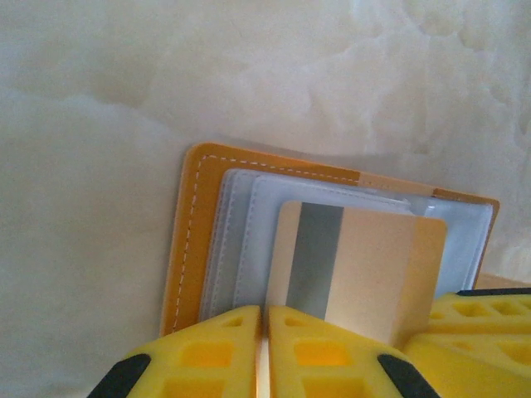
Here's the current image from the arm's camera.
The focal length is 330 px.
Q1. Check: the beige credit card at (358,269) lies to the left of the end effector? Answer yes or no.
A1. No.

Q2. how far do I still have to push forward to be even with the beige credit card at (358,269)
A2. Around 0.5 cm forward.

